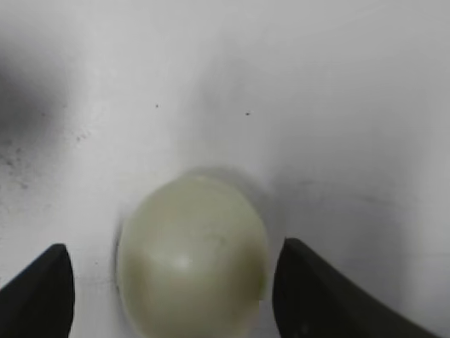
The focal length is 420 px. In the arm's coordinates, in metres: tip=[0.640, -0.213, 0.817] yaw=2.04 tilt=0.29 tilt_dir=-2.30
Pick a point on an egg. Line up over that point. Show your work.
Egg: pixel (192, 265)
Spot straight below the gripper: (175, 277)
Gap right in the image ≈ 0.004 m
Gap up in the image ≈ 0.004 m
Image right, in the arm's axes = (cos(yaw), sin(yaw)) = (cos(2.04), sin(2.04)) = (-0.452, 0.892)
Image up, in the arm's axes = (-sin(yaw), cos(yaw)) = (-0.892, -0.452)
Move = gap right * image right + gap up * image up = 0.004 * (-0.452, 0.892) + 0.004 * (-0.892, -0.452) = (-0.005, 0.002) m
New position = tip + move = (0.640, -0.213) + (-0.005, 0.002) = (0.635, -0.211) m
Distance to move = sqrt((-0.005)^2 + 0.002^2) = 0.005 m
Lined up already (within 0.02 m)? 0.005 < 0.02, so yes
